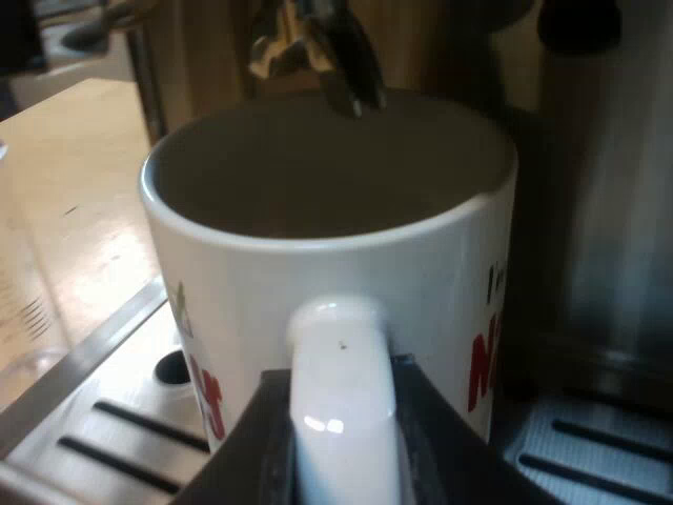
Which one is less deep in the scene, the surface at <326, 94> or the surface at <635, 407>?
[A] the surface at <326, 94>
[B] the surface at <635, 407>
[A]
Which one is less deep in the scene, the surface at <391, 149> or the surface at <181, 315>?
[A] the surface at <391, 149>
[B] the surface at <181, 315>
[B]
What is the depth value of the surface at <624, 74>?
[A] 253 millimeters
[B] 159 millimeters
[B]
